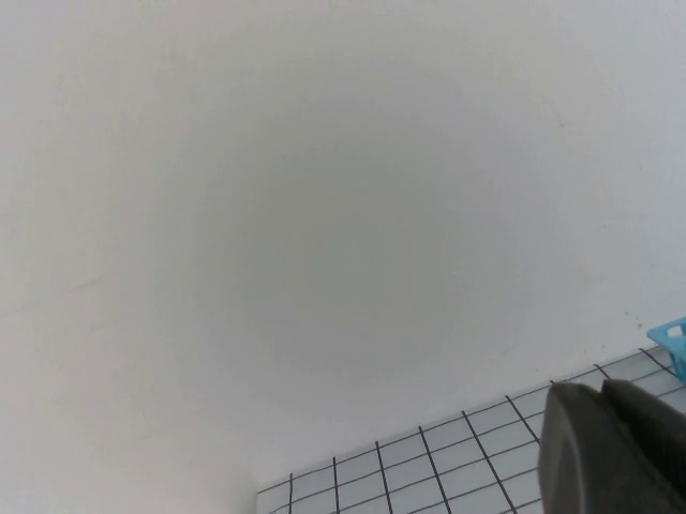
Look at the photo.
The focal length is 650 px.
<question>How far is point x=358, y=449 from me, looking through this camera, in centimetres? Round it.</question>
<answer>73cm, roughly.</answer>
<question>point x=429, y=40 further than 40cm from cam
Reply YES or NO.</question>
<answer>YES</answer>
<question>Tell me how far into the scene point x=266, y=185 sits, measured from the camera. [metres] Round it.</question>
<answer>0.62m, roughly.</answer>
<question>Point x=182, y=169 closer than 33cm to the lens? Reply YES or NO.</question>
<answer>NO</answer>
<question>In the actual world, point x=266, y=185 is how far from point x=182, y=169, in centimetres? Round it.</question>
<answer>Close to 8cm.</answer>
